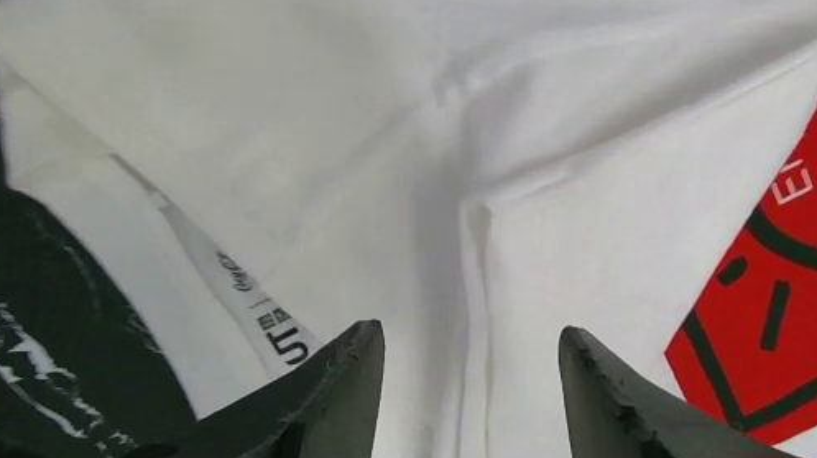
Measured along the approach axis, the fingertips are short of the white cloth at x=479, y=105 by 9.5 cm.
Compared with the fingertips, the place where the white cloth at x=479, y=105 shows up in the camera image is higher.
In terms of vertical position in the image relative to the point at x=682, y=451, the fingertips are further up.
